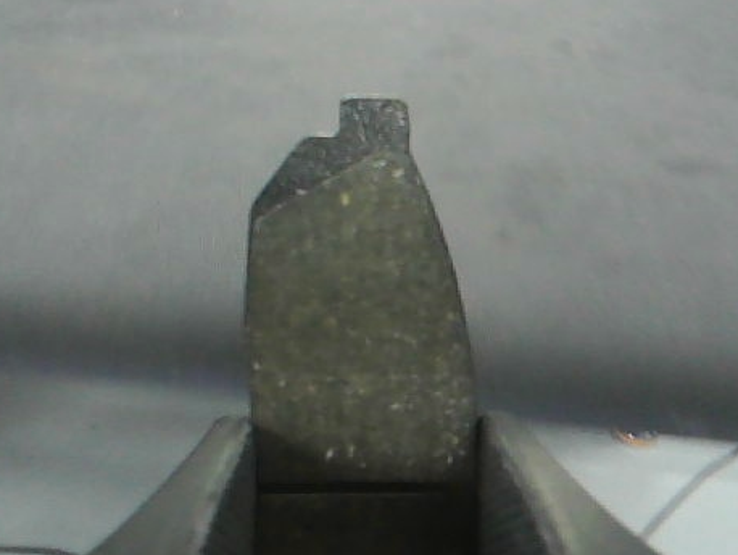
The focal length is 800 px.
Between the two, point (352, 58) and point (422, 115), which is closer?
point (422, 115)

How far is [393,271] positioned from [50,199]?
0.547m

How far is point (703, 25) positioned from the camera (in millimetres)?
762

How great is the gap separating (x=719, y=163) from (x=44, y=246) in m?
0.487

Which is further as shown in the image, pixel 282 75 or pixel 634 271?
pixel 282 75

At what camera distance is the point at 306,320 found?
0.120 meters

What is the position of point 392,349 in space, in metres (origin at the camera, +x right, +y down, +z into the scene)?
(0.004, 0.011, 0.120)

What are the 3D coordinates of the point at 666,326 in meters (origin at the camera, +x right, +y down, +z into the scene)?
(0.173, 0.029, 0.465)

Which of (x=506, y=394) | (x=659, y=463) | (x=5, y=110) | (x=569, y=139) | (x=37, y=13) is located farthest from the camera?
(x=659, y=463)

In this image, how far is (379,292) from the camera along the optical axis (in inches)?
4.76

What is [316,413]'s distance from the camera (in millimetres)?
119

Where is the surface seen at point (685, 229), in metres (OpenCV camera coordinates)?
(0.208, -0.031, 0.526)

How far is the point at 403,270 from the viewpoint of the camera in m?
0.122

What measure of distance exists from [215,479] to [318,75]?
0.667m

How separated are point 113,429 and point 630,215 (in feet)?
4.453

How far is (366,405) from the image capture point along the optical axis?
0.391ft

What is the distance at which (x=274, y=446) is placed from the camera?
11.8cm

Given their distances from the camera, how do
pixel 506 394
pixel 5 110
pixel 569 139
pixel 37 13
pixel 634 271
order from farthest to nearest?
pixel 37 13, pixel 5 110, pixel 569 139, pixel 634 271, pixel 506 394

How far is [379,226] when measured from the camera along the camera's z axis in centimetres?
12.2

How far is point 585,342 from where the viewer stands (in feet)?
1.522

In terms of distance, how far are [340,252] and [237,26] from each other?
2.517ft

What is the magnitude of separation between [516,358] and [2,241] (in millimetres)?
372

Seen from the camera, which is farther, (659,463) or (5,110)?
(659,463)
